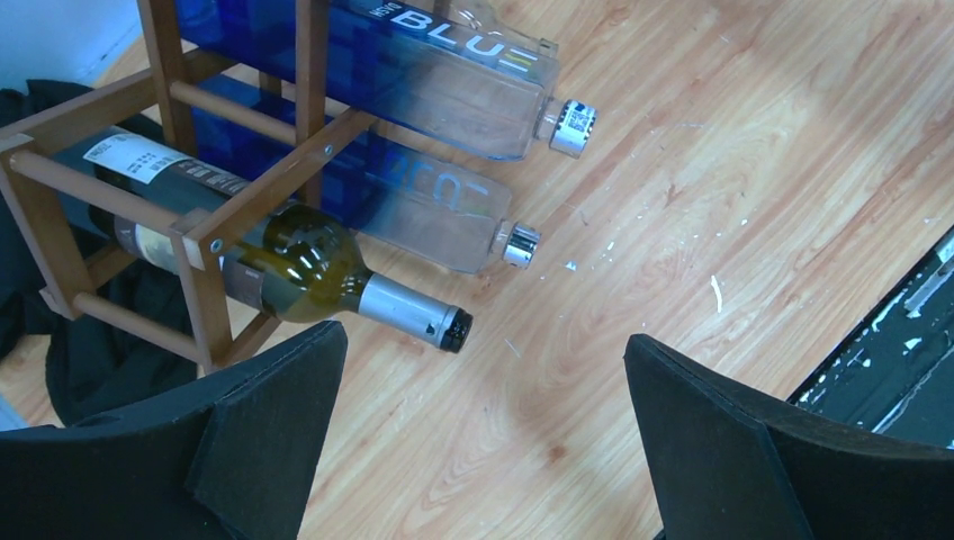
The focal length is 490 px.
Check the distance from my fingertips to the black cloth at pixel (110, 370). No need to be exact. Use a full sentence.
The black cloth at pixel (110, 370) is located 435 mm from the end effector's fingertips.

Find the depth of the wine rack at pixel (204, 233). No need to be exact. Use a full sentence.
Relative to the camera, the wine rack at pixel (204, 233) sits at a depth of 228 mm.

Along the approach axis only, how far from the fingertips to the blue-tinted bottle at pixel (412, 199)? No need to be exact. Use a full sentence.
Ignoring sideways offset, the blue-tinted bottle at pixel (412, 199) is ahead of the fingertips along the gripper's axis by 197 mm.

The wine bottle at pixel (296, 275) sits on which side of the fingers, left or right? Use a full sentence.
To reach the wine bottle at pixel (296, 275), the hand has to go left.

From where this photo was taken, how far away is the wine bottle at pixel (296, 275)? No need to be exact. Use a full sentence.
The wine bottle at pixel (296, 275) is at a depth of 286 mm.

